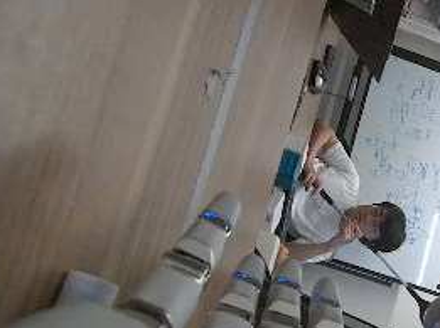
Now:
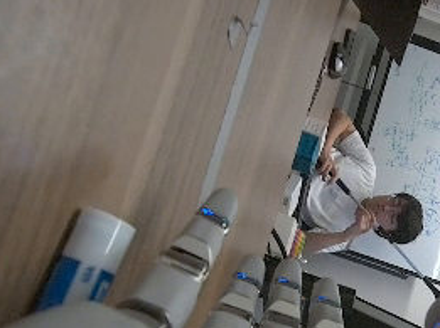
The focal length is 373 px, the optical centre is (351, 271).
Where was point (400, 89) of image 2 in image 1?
[381, 100]
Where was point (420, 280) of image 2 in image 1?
[403, 287]
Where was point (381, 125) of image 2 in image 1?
[363, 135]
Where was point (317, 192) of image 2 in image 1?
[301, 203]
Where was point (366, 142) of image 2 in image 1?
[349, 152]
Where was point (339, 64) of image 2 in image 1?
[319, 81]
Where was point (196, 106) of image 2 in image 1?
[175, 158]
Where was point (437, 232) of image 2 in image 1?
[420, 240]
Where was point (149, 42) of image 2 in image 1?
[129, 114]
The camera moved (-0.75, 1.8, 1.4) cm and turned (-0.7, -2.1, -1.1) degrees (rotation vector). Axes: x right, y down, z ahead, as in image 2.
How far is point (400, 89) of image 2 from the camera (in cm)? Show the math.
In image 1: (381, 100)
Lens distortion: small, but non-square pixels can throw off triangulation
Depth by eye ≈ 205.9 cm
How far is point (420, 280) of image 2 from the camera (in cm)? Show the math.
In image 1: (403, 287)
Lens distortion: small
Without the rotation = (403, 287) rotated by (0.7, 2.1, 1.1) degrees = (417, 284)
Parallax in y = 284 − 280 = 4 px, too small to triangulate
Depth by eye ≈ 205.7 cm
